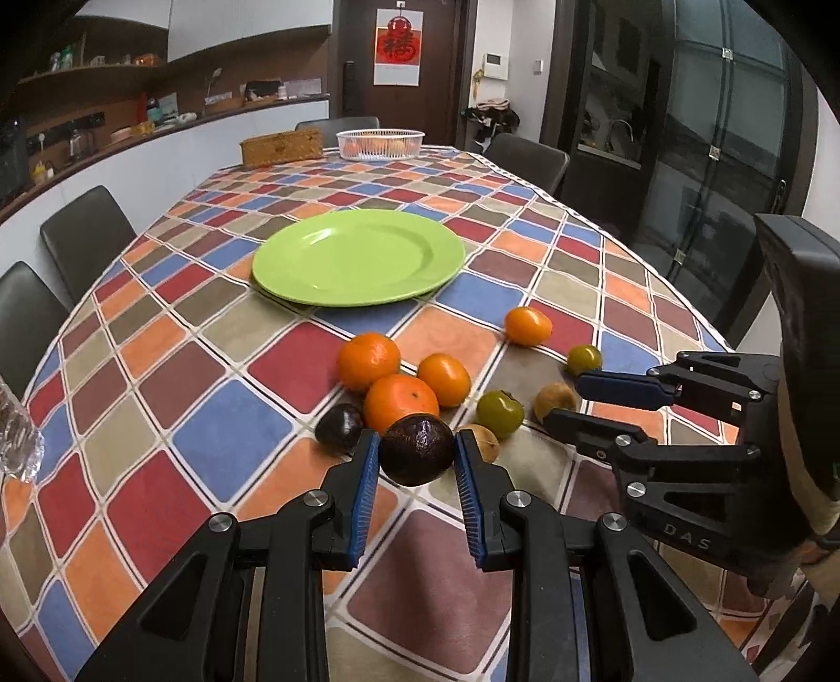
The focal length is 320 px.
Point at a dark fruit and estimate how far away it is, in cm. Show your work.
Location: (418, 448)
Edge pixels: (385, 473), (448, 425)
Span in pixels = √((448 − 385)² + (473 − 425)²) = 79 px
Physical span ≈ 3.0 cm
Depth = focal length × physical span / span in pixels = 320 × 3.0 / 79 = 12.2 cm
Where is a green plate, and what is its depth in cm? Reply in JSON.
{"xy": [342, 259], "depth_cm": 32.2}
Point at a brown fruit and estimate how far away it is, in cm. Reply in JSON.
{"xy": [488, 444], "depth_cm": 15.9}
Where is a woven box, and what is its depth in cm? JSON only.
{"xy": [295, 145], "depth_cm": 76.0}
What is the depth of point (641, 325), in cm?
28.6
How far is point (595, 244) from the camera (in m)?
0.43
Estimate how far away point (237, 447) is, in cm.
16.8
